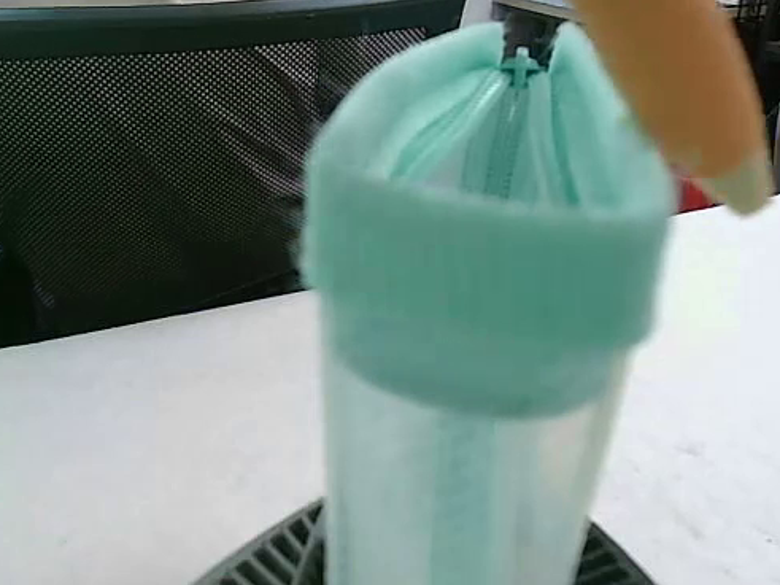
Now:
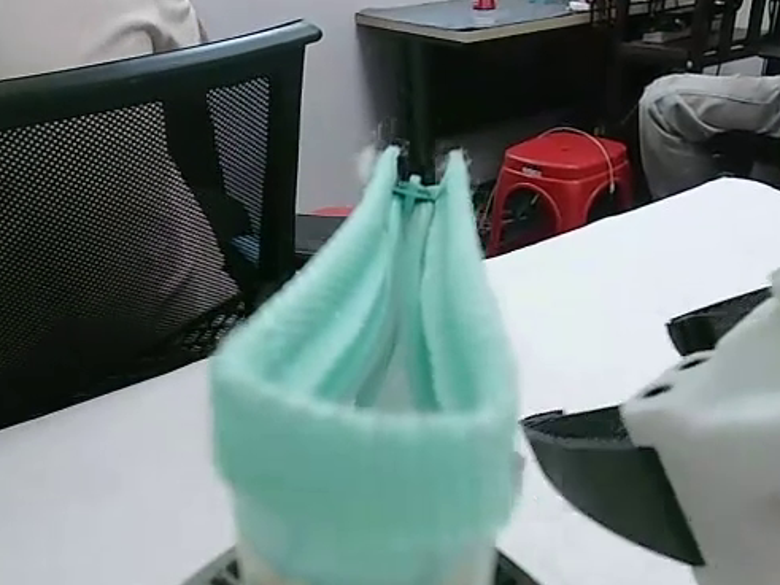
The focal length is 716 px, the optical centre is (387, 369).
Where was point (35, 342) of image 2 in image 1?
[167, 256]
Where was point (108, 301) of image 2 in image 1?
[237, 226]
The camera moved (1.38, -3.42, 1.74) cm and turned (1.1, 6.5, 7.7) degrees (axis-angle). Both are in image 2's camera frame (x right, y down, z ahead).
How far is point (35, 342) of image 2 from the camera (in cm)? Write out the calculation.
In image 1: (167, 256)
Lens distortion: small
Corrected for the turn = (167, 256) rotated by (-1.1, -6.5, -7.7) degrees = (62, 303)
Parallax in y = 303 - 342 = -39 px
Pixels from centre = 303 - 369 = -66 px
Depth = (focal length * move down - pixels from centre * move ahead) / parallax = (716 * (-3.42) - (-66) * 1.74) / (-39) = (-2448.72 - (-114.84)) / (-39) = -2333.88 / (-39) = 59.8 cm
